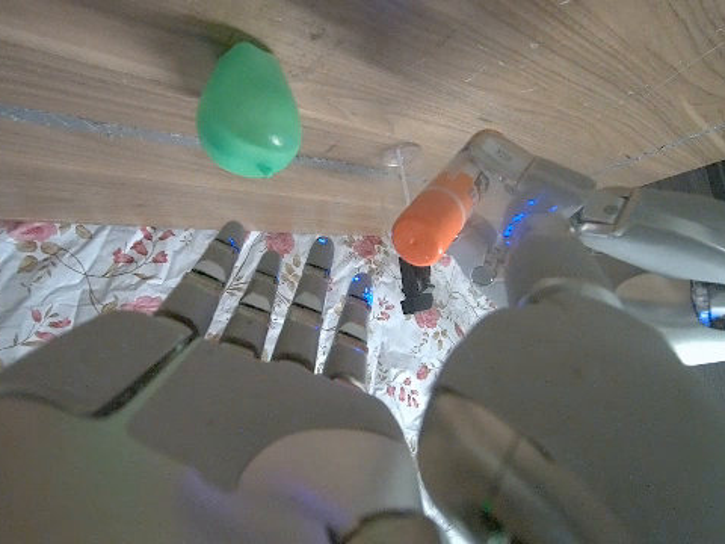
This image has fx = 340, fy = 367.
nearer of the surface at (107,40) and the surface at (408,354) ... surface at (107,40)
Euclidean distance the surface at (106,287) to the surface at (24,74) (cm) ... 32.3
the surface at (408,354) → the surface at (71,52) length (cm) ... 67.9
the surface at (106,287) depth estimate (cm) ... 45.0
